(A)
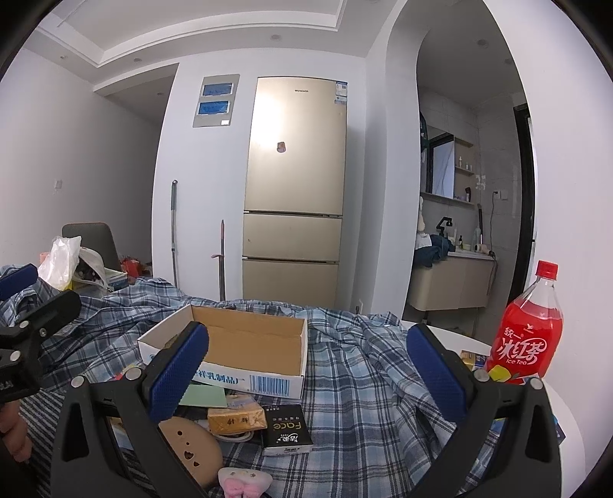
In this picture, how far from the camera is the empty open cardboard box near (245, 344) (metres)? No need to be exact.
Close to 0.4 meters.

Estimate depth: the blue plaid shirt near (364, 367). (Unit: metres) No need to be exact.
It's about 0.3 meters away.

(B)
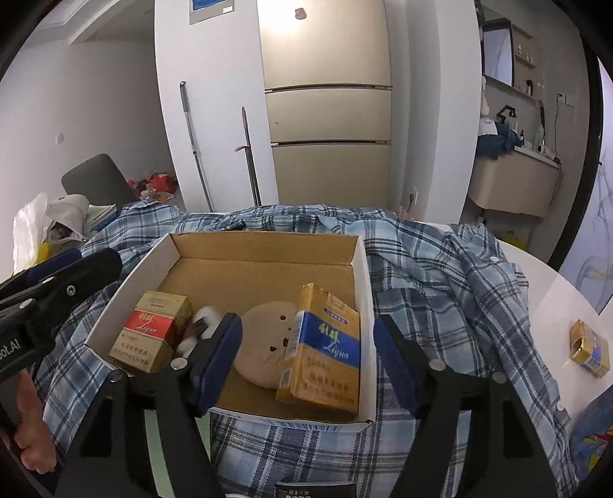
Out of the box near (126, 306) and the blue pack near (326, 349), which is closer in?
The blue pack is closer.

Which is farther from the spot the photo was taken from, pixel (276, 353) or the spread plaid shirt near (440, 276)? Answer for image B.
The farther one is the spread plaid shirt near (440, 276).

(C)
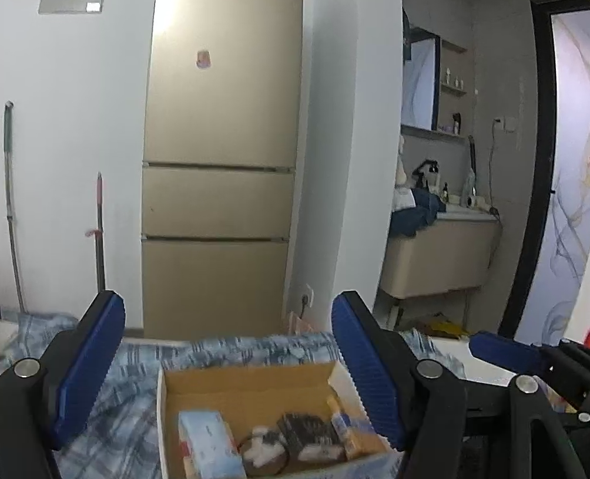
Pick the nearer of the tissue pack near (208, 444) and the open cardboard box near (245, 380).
That's the tissue pack.

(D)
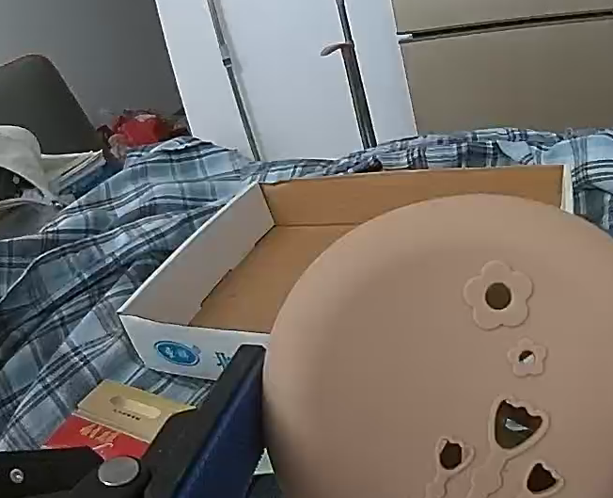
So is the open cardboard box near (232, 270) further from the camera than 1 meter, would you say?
No.

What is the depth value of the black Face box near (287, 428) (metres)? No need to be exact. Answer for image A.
Roughly 0.2 meters from the viewpoint.

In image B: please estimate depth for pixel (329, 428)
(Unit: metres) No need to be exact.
Depth: 0.1 meters.

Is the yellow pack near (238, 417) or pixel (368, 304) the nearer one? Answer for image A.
The yellow pack near (238, 417) is closer to the camera.

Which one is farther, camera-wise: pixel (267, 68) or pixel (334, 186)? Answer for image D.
Pixel (267, 68), I'd say.

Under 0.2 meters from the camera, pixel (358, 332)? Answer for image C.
Yes.

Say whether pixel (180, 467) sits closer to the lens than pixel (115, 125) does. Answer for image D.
Yes.

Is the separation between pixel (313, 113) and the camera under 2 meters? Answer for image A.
Yes.

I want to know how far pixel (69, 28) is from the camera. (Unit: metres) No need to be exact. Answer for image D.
I'd estimate 3.0 meters.

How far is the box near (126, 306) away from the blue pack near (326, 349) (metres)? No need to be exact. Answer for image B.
Straight line: 0.2 meters.

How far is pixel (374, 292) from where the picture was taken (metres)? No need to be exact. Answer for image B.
0.2 meters or so.

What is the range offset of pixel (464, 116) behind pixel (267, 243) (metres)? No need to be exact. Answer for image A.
Something like 0.4 meters.

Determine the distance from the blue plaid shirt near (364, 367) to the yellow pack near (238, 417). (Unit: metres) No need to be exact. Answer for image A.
Estimated: 0.2 meters.

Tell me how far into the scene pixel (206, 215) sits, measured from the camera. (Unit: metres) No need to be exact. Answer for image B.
0.4 meters or so.

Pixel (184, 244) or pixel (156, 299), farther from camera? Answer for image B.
Probably pixel (184, 244).

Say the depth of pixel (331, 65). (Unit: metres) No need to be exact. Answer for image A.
It's 1.5 meters away.

